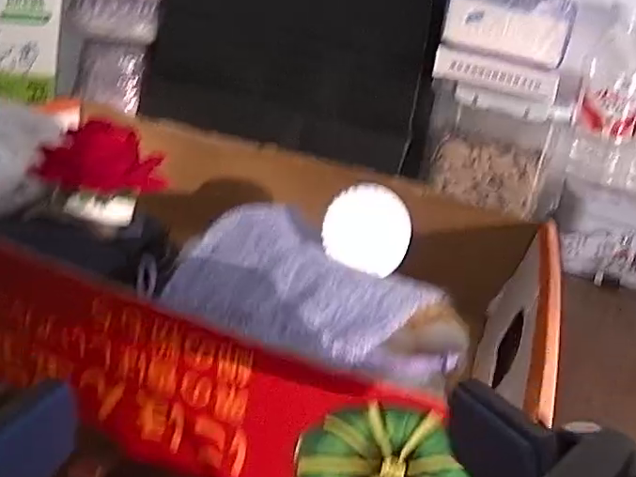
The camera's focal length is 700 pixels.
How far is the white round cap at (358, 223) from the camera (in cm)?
31.5
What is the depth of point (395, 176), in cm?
58.8
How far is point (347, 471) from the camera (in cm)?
20.8
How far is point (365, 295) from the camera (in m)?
0.255
